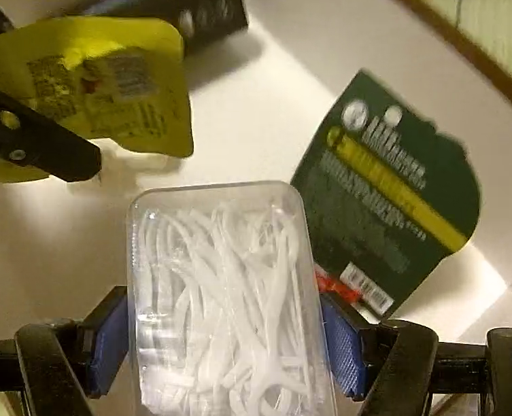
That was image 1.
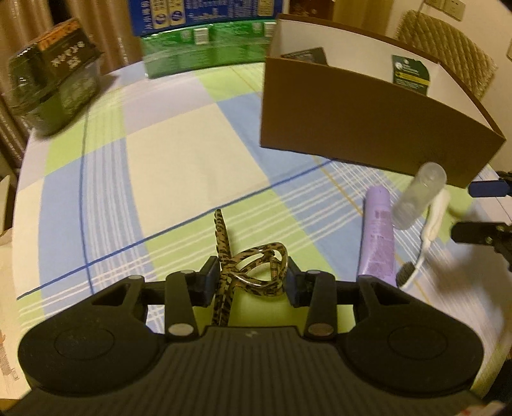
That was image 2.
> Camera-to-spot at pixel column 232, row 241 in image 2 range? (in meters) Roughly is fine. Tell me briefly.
About 0.23 m.
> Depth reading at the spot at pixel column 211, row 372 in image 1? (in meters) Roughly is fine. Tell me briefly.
Approximately 0.11 m.
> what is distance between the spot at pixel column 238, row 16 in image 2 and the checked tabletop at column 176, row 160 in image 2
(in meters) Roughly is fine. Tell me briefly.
Somewhere around 0.31 m.
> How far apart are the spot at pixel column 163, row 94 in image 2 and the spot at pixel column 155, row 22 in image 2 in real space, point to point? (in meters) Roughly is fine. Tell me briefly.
roughly 0.14 m
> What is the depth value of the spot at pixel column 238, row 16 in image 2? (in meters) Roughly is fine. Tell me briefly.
Maybe 0.34 m.
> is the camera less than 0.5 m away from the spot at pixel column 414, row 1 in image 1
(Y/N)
Y
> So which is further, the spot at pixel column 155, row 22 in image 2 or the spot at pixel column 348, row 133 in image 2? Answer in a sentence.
I'd go with the spot at pixel column 155, row 22 in image 2.
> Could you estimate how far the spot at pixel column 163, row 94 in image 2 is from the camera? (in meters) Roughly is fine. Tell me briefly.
About 0.37 m from the camera.
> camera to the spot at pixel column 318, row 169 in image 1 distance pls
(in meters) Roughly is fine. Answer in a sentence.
It's roughly 0.26 m from the lens.
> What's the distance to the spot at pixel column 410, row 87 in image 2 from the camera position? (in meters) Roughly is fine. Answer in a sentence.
That's 0.32 m.
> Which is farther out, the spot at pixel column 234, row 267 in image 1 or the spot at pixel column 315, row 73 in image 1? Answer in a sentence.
The spot at pixel column 315, row 73 in image 1 is deeper.
